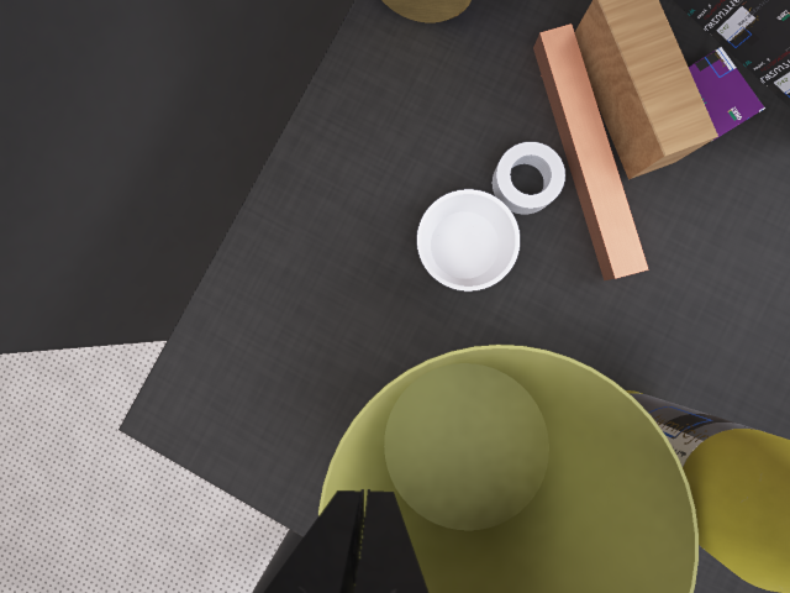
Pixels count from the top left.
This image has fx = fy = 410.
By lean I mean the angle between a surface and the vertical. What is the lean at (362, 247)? 90 degrees.
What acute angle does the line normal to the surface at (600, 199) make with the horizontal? 90 degrees.
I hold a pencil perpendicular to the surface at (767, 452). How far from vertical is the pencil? 61 degrees.
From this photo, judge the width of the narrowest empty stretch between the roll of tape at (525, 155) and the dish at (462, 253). 0.8 cm.
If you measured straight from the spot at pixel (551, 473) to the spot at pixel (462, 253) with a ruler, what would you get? 18.3 cm.
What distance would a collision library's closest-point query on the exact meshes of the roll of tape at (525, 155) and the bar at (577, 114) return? 1.3 cm.
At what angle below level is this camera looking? 86 degrees.
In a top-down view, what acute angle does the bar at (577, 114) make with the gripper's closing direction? 74 degrees.
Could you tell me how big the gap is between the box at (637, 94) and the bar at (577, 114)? 0.5 cm.
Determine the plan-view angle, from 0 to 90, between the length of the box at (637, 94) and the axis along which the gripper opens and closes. 69 degrees.
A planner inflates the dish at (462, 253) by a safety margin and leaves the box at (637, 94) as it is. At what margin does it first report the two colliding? 10.5 cm.
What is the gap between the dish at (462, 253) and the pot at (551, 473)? 5.1 cm.
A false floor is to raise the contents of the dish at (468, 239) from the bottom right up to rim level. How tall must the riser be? 2.2 cm.
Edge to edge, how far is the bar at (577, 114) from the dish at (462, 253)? 6.2 cm.
